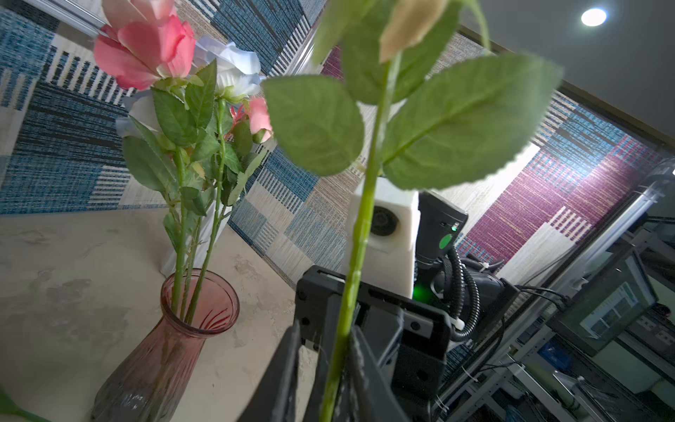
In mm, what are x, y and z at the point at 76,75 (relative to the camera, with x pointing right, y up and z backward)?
(-452, 219, -427)

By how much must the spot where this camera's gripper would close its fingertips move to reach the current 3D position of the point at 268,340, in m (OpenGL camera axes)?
(-0.146, -0.270, -0.500)

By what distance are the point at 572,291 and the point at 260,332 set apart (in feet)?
2.78

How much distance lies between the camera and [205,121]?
8.62 inches

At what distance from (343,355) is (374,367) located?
2.8 cm

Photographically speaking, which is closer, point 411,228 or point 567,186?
point 411,228

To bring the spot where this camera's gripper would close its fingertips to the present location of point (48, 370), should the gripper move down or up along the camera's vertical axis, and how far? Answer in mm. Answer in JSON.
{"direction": "down", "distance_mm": 162}

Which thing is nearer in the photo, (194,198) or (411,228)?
(411,228)

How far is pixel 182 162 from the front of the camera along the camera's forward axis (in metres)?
0.24

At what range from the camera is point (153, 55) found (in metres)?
0.19

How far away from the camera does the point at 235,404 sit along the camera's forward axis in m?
0.43

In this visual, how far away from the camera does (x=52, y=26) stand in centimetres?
36.9

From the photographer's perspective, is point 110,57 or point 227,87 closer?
point 110,57

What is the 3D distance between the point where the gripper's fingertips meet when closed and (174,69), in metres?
0.23

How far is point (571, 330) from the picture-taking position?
1.894ft

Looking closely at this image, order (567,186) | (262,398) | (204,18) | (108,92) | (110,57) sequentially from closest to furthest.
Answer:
(262,398), (110,57), (108,92), (204,18), (567,186)

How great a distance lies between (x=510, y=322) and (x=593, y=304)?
188mm

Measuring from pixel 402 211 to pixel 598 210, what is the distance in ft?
2.76

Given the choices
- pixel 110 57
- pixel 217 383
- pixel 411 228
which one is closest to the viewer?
pixel 411 228

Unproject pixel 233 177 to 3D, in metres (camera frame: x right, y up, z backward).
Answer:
(-0.120, 0.033, -0.306)

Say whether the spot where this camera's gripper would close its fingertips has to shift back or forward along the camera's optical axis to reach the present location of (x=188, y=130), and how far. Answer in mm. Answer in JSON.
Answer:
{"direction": "forward", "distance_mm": 128}

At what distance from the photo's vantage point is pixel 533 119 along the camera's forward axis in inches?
2.93

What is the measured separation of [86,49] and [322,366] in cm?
61.4

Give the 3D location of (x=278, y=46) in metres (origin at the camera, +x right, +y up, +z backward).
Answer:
(-0.148, 0.456, -0.727)

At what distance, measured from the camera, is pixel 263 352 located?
559 mm

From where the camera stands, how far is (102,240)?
522mm

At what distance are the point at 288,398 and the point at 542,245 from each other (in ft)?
2.83
